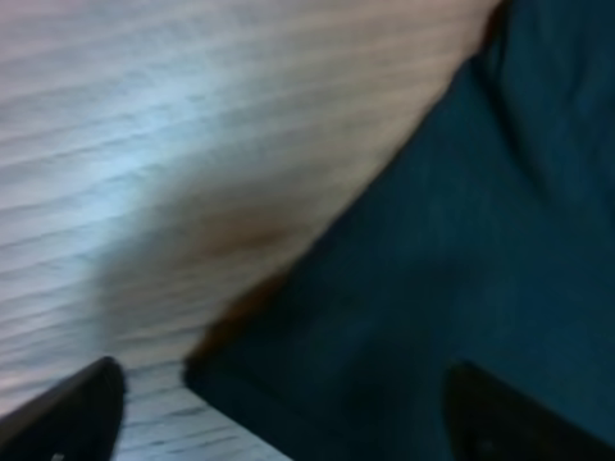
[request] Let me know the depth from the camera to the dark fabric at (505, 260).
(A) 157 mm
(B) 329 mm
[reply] A
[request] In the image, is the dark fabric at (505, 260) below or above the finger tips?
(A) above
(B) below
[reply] A
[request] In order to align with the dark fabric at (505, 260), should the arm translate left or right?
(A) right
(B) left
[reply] A
